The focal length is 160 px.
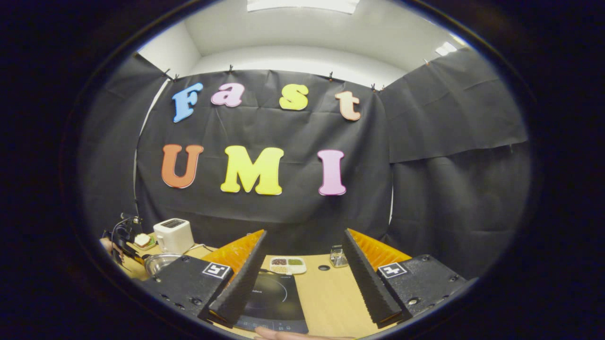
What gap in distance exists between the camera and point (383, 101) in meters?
1.006

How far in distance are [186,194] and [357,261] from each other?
98.3 cm

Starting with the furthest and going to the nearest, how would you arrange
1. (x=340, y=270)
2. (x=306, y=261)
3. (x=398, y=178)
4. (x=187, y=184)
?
(x=398, y=178), (x=187, y=184), (x=306, y=261), (x=340, y=270)

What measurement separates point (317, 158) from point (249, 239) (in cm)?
81.8

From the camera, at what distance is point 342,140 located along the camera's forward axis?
93.8 cm

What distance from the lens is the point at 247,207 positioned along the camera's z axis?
0.805 m

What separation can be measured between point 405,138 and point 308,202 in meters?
0.779

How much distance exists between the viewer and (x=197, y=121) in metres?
0.782

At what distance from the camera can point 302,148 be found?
908mm

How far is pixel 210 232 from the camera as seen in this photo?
0.715 metres

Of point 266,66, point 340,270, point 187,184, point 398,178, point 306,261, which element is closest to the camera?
point 340,270

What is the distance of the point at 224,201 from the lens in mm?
775

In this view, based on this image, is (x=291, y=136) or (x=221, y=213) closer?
(x=221, y=213)

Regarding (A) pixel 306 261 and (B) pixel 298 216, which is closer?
(A) pixel 306 261

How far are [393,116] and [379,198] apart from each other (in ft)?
2.247

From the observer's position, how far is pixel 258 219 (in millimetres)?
800

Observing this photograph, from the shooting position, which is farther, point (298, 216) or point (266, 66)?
point (266, 66)

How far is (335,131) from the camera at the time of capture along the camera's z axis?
0.951 metres

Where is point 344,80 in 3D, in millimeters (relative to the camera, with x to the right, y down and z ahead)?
(354, -916, 1050)

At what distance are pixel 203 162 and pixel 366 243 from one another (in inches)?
37.16

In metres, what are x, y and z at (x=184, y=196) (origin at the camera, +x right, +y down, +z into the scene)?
(-0.733, 0.158, 0.706)

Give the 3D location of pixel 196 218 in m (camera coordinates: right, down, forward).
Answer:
(-0.636, 0.303, 0.698)

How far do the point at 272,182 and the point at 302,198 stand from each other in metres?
0.201
